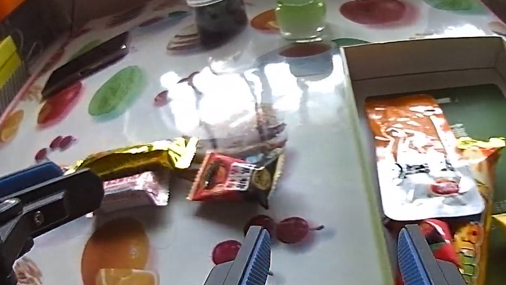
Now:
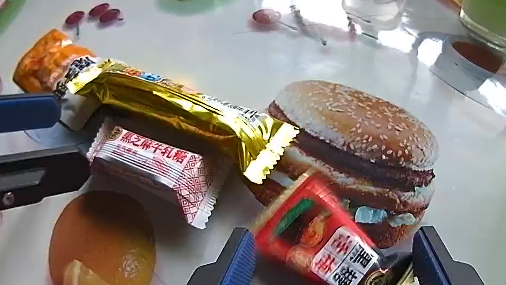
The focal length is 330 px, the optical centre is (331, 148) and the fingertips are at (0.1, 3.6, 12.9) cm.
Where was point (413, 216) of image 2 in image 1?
[280, 148]
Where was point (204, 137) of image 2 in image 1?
[149, 163]
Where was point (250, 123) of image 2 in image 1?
[171, 143]
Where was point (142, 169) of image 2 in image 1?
[122, 190]
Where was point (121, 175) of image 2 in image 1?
[112, 206]
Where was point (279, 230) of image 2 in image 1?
[204, 185]
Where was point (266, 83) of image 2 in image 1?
[176, 128]
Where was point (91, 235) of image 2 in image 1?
[105, 250]
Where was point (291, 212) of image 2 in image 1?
[207, 173]
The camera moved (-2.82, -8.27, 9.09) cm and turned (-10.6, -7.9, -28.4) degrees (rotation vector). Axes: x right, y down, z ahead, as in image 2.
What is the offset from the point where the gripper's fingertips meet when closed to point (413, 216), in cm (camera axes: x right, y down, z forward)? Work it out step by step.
Same point in image 1: (280, 148)
Lens distortion: small
With the camera's turn undone = (280, 148) rotated by (10.6, 7.9, 28.4) degrees = (345, 75)
Shift in y = 75 - 216 = -141 px
Pixels from centre = 75 - 148 = -73 px
Depth = (focal length · move down - pixels from centre · move ahead) / shift = (330 · (-8.27) - (-73) · 9.09) / (-141) = (-2729.1 - (-663.57)) / (-141) = -2065.53 / (-141) = 14.6 cm
Right of the camera ≈ 3.8 cm
Down from the camera ≈ 3.1 cm
From the fingertips = (right, down, depth) - fingertips = (3.8, 3.1, 14.6) - (0.1, 3.6, 12.9) = (3.7, -0.5, 1.7) cm
Between the fingers? no
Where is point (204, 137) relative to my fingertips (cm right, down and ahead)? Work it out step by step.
Same point in image 1: (149, 163)
Lens distortion: too large to triangulate
Depth by eye ≈ 13.8 cm
Right of the camera ≈ -5.6 cm
Down from the camera ≈ -0.5 cm
From the fingertips = (right, down, depth) - fingertips = (-5.6, -0.5, 13.8) - (0.1, 3.6, 12.9) = (-5.7, -4.1, 0.9) cm
Between the fingers? no
